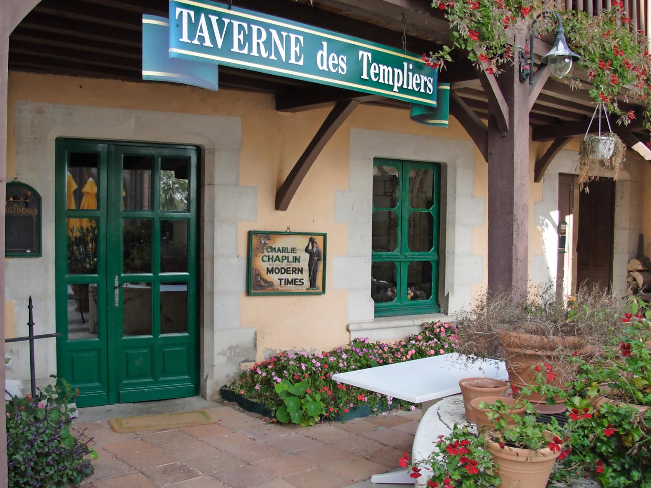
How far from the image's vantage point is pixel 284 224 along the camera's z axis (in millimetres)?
5443

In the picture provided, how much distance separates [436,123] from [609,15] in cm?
178

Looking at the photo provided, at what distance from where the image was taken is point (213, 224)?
510cm

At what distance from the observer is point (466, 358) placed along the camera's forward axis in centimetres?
342

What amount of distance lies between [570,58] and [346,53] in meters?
1.57

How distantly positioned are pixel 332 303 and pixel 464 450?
3.43 meters

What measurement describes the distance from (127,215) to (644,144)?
541cm

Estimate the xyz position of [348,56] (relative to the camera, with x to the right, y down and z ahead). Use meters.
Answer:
(0.13, -1.08, 3.51)

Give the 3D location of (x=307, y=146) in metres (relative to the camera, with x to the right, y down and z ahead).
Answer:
(-0.16, -0.88, 5.52)

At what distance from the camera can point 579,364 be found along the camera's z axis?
8.94 feet

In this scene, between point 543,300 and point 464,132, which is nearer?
point 543,300

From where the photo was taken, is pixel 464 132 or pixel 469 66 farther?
pixel 464 132

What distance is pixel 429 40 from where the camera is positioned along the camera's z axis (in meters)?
4.32

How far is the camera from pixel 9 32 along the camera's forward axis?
2.33 meters

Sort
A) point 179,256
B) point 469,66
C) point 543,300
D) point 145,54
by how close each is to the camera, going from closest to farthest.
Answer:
point 145,54, point 543,300, point 469,66, point 179,256

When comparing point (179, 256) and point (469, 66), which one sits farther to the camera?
point (179, 256)

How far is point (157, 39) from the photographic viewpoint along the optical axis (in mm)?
2861

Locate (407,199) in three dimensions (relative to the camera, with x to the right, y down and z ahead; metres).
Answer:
(0.85, -0.46, 6.36)

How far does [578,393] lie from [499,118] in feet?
6.63

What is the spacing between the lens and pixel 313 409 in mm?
4557

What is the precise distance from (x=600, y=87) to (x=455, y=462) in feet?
11.2

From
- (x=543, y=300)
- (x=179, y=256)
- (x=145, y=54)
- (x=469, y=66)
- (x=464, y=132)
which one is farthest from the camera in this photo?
(x=464, y=132)

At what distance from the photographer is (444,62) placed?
172 inches
